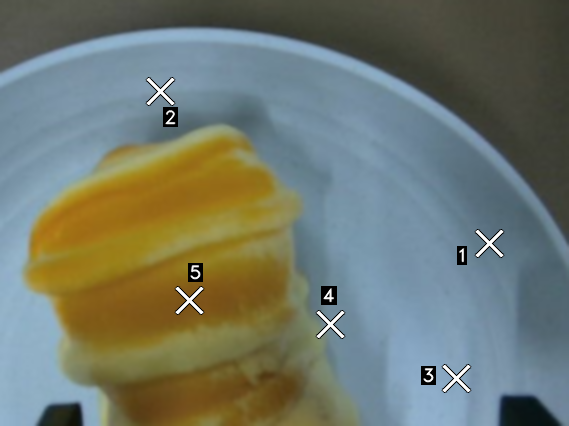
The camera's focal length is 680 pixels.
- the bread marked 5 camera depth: 142 millimeters
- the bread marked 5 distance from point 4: 60 millimeters
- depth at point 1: 176 millimeters
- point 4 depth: 190 millimeters
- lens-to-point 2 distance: 168 millimeters
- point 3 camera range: 192 millimeters
